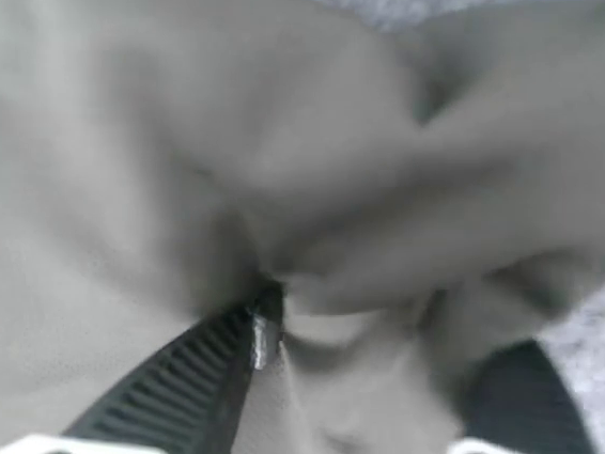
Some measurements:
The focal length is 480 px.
[request] What depth would a depth sensor at the camera report for the point at (198, 434), in inches?
[reply] 3.3
[request] What depth would a depth sensor at the camera report for the point at (66, 46), in inches?
[reply] 4.3
[request] What depth would a depth sensor at the camera report for the point at (601, 260), in inches?
[reply] 4.1
[request] What depth would a depth sensor at the camera report for the point at (511, 438), in inches?
[reply] 3.2
[request] What depth would a depth sensor at the camera report for the point at (599, 428), in inches?
[reply] 4.9
[request] What depth would a depth sensor at the camera report for the point at (584, 375), in inches?
[reply] 4.7
[request] Estimate depth: the point at (215, 299). (Unit: inches)
[reply] 5.1
[request] The point at (511, 438) and the point at (198, 434): distance, in inches?
[reply] 2.1
